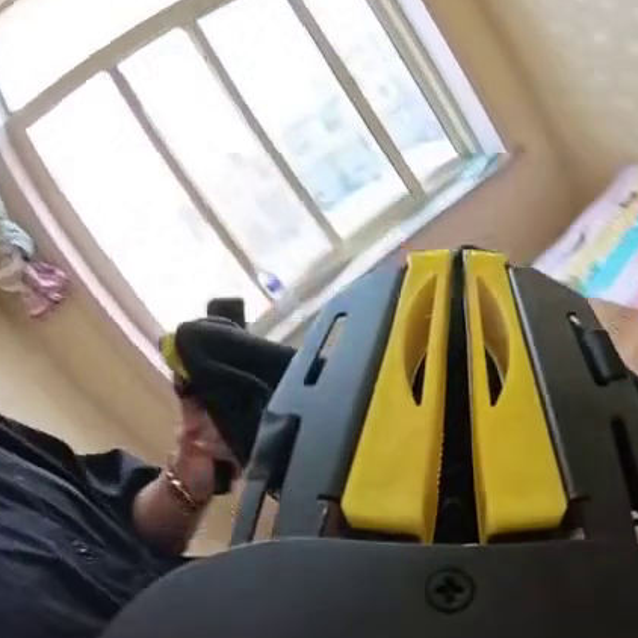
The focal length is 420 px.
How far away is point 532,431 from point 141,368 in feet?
5.968

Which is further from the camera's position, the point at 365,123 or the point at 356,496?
the point at 365,123

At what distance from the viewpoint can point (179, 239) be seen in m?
1.837

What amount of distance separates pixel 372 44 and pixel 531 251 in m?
1.328

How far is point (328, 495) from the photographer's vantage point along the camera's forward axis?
0.221 ft

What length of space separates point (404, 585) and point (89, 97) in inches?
82.89

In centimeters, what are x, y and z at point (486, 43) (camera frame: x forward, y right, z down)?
(162.8, 73.5, -132.7)

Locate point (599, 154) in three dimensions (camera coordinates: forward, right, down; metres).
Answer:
(1.595, 1.311, -0.780)

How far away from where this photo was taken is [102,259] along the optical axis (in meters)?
1.741

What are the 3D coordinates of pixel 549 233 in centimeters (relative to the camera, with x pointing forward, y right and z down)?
(189.2, 116.4, -42.7)

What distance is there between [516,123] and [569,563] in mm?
2175

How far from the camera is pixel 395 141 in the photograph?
1948 millimetres

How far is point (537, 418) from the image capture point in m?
0.067

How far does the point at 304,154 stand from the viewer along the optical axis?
73.67 inches

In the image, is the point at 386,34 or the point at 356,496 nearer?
the point at 356,496

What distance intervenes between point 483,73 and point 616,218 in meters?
0.965

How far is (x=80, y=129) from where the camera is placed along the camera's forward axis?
64.21 inches

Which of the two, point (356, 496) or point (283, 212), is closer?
point (356, 496)

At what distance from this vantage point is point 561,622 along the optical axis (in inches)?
1.54

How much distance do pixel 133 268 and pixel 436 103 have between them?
1.656m

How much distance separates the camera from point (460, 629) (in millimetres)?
43

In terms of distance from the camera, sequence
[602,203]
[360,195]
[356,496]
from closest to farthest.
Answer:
[356,496]
[602,203]
[360,195]

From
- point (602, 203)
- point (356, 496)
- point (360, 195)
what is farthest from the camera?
point (360, 195)
